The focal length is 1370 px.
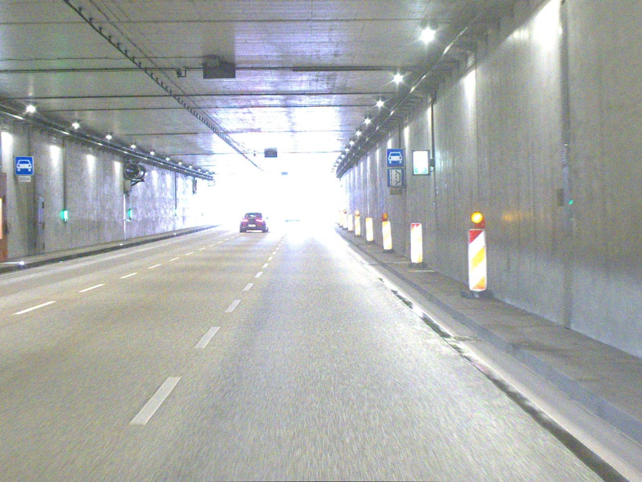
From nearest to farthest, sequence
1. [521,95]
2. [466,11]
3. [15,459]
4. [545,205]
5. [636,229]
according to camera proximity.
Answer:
[15,459] < [636,229] < [545,205] < [521,95] < [466,11]

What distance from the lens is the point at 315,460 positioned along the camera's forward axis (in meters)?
8.60

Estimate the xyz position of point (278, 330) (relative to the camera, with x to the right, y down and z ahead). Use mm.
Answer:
(-566, 1177, 18206)

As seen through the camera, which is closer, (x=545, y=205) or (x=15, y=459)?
(x=15, y=459)

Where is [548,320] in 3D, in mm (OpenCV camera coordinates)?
(2915, 1011, 17650)

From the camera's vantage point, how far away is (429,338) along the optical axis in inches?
671

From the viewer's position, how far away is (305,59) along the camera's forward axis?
32.6 metres

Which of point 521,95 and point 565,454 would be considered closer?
point 565,454

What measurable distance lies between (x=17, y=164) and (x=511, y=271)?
23.7m

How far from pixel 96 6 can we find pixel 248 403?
45.5ft

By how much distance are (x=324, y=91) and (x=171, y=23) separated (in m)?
16.2

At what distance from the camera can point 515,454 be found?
8.91m

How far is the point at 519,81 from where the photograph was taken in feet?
70.8

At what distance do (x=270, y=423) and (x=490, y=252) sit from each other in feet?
45.1

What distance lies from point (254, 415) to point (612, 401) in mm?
2724

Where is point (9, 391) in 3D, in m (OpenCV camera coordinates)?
(-2.75, 1.32, 12.15)

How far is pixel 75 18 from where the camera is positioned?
2505 cm

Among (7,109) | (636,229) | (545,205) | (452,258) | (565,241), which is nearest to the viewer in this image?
(636,229)

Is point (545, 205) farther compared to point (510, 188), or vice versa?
point (510, 188)

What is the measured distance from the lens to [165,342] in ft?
54.2

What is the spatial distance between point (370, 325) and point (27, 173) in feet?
89.0

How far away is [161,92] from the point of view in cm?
4125

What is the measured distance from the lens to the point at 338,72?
35786mm
